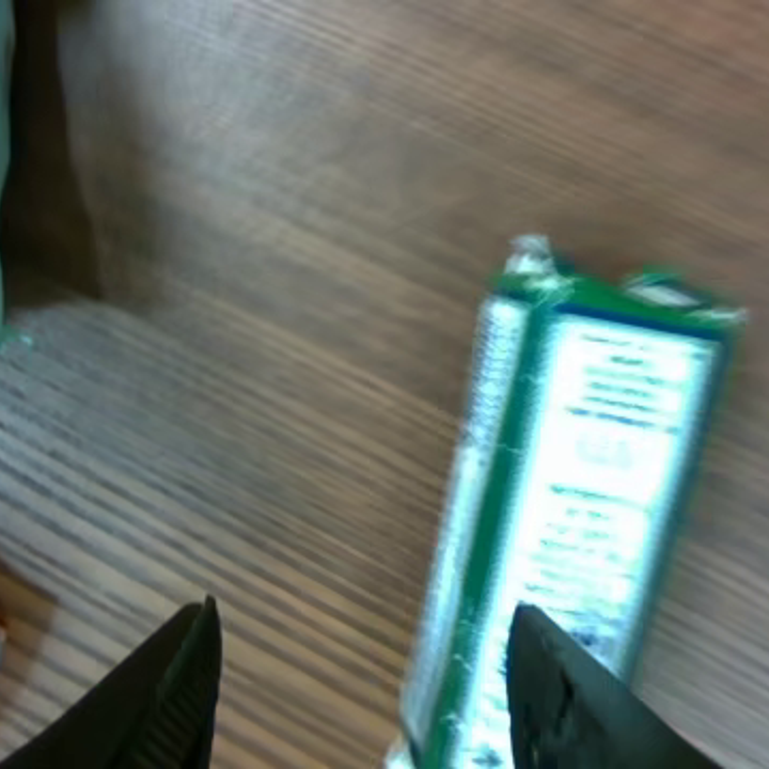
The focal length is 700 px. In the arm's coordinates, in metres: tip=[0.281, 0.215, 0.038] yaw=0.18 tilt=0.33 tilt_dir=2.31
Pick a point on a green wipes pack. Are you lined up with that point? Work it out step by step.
Green wipes pack: pixel (599, 355)
Where the gripper would land: (408, 514)
Gap right in the image ≈ 0.032 m
Gap up in the image ≈ 0.038 m
Image right, in the arm's axes = (cos(yaw), sin(yaw)) = (cos(0.18), sin(0.18)) = (0.984, 0.179)
Image up, in the arm's axes = (-sin(yaw), cos(yaw)) = (-0.179, 0.984)
Move = gap right × image right + gap up × image up = 0.032 × (0.984, 0.179) + 0.038 × (-0.179, 0.984) = (0.025, 0.043) m
New position = tip + move = (0.281, 0.215) + (0.025, 0.043) = (0.306, 0.258) m
Length of the move = √(0.025² + 0.043²) = 0.050 m
Lined up (within 0.02 m)? 0.050 ≥ 0.02, so no
